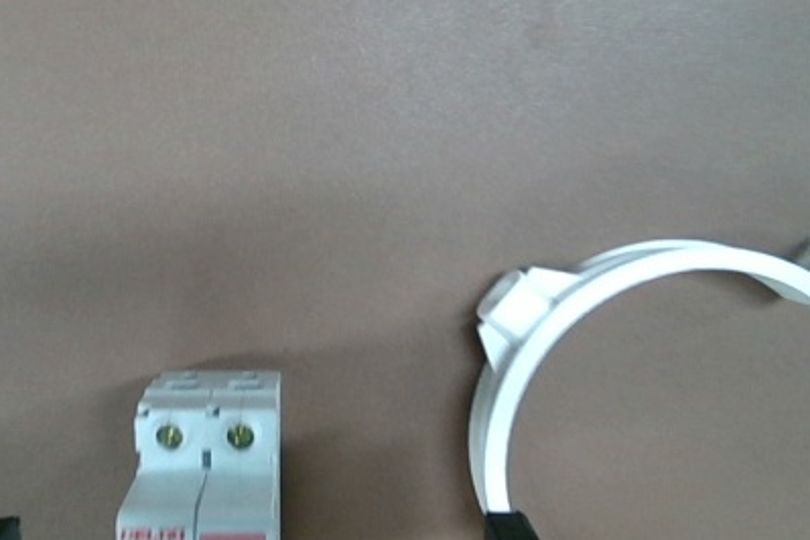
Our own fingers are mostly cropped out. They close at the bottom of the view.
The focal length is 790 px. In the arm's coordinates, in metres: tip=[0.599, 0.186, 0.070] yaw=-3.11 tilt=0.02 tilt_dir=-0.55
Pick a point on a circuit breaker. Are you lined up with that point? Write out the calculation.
Circuit breaker: pixel (206, 534)
Where the gripper would land: (260, 487)
Error right in the image: about -0.011 m
Error up in the image: about -0.007 m
Image right, in the arm's axes = (cos(yaw), sin(yaw)) = (cos(-3.11), sin(-3.11)) = (-1.000, -0.032)
Image up, in the arm's axes = (-sin(yaw), cos(yaw)) = (0.032, -1.000)
Move = error right * image right + error up * image up = -0.011 * (-1.000, -0.032) + (-0.007) * (0.032, -1.000) = (0.011, 0.007) m
New position = tip + move = (0.599, 0.186) + (0.011, 0.007) = (0.610, 0.193) m
Distance to move = sqrt(0.011^2 + 0.007^2) = 0.013 m
Lined up (within 0.02 m)? 0.013 < 0.02, so yes
